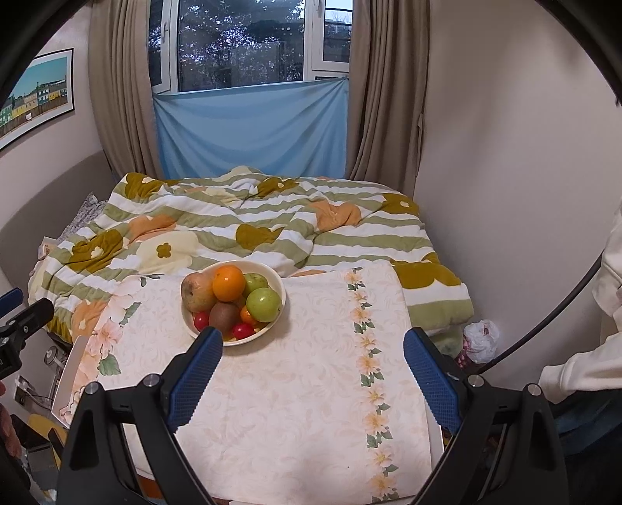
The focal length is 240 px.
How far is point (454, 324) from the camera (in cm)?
56.9
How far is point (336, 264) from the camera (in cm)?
77.4
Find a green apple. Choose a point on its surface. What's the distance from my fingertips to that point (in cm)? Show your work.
Where the fingertips would meet: at (313, 331), depth ≈ 12.9 cm
Green apple: at (262, 302), depth ≈ 35.1 cm
Forward = object depth - fingertip depth = 35.1 - 12.9 = 22.2 cm
Right of the fingertips ≈ -7.5 cm
Down from the fingertips ≈ 1.9 cm
Straight-line distance = √(forward² + right² + down²) = √(22.2² + (-7.5)² + 1.9²) = 23.5 cm
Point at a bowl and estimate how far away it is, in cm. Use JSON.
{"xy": [277, 282], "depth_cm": 43.7}
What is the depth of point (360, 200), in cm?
107.6
